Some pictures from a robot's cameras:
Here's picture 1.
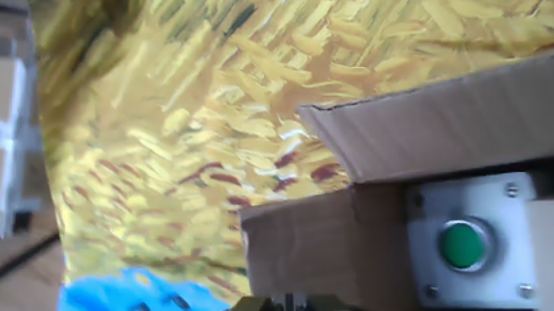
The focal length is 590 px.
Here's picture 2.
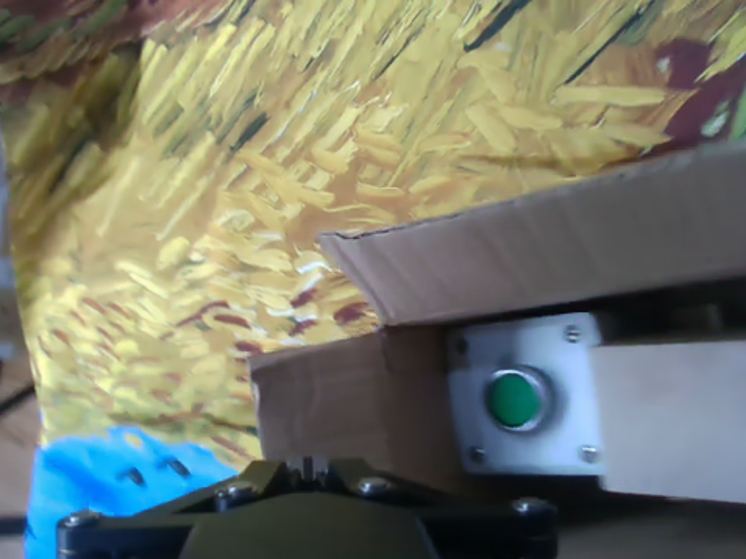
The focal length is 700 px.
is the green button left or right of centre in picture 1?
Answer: right
